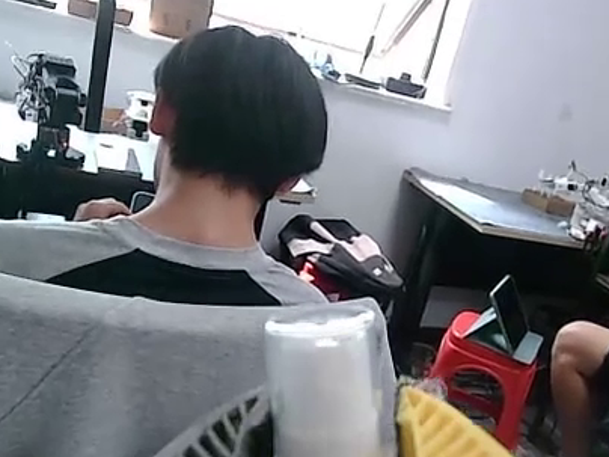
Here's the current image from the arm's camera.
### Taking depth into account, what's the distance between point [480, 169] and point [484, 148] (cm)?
roughly 7.5 cm

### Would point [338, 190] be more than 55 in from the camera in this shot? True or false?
true

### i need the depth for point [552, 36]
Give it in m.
roughly 2.262 m

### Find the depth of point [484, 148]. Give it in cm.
roughly 235.2 cm

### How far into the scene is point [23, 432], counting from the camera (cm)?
roughly 49.4 cm

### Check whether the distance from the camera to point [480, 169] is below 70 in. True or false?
false

